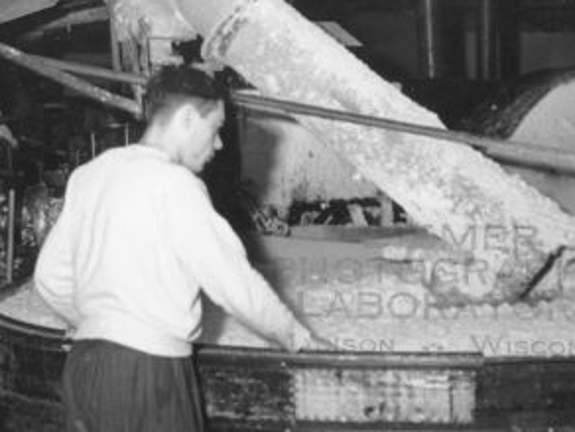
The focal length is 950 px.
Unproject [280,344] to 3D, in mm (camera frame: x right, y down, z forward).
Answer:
(-19, 390, 2909)

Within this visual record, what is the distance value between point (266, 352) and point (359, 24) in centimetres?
1078

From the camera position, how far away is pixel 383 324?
369 cm

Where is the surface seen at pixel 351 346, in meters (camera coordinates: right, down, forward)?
(0.23, 0.46, 3.39)

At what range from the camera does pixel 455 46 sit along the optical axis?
8.16 meters

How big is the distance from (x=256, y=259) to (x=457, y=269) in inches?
70.3

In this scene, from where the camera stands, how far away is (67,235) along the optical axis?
293 centimetres

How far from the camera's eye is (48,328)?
353 cm

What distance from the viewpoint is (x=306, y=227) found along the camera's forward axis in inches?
237

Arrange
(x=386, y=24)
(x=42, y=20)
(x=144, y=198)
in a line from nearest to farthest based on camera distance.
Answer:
(x=144, y=198), (x=42, y=20), (x=386, y=24)

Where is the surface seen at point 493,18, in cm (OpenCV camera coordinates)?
(175, -167, 791)

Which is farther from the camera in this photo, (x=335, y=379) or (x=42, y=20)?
(x=42, y=20)

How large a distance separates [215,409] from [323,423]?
361 millimetres

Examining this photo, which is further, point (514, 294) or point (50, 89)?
point (50, 89)

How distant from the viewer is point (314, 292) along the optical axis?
4310 mm

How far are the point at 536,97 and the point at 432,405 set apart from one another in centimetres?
291

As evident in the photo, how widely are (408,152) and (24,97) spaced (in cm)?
638

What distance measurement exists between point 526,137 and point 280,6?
2.13 metres

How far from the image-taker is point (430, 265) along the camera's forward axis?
3711mm

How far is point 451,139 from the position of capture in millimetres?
3234

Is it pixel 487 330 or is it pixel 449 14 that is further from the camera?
pixel 449 14

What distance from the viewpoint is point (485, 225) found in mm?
3409

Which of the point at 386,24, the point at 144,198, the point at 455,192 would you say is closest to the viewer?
the point at 144,198
